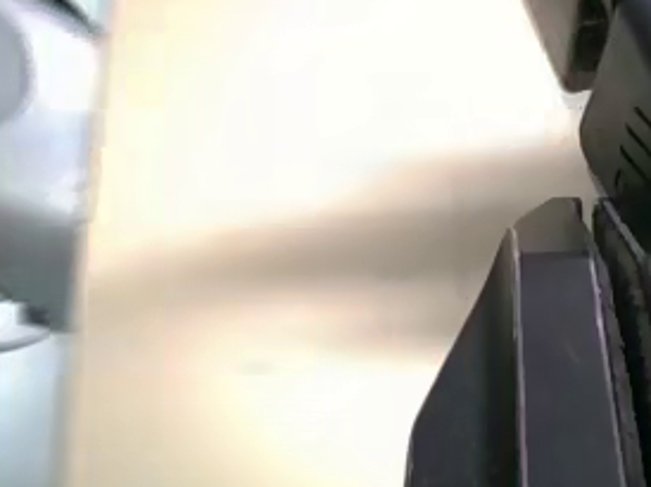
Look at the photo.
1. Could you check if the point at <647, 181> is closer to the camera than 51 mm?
no
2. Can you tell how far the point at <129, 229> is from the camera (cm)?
I'd estimate 13.0 cm.
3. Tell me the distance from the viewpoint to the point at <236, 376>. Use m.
I'd estimate 0.120 m.
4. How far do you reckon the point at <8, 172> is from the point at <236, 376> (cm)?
The distance is about 23.8 cm.
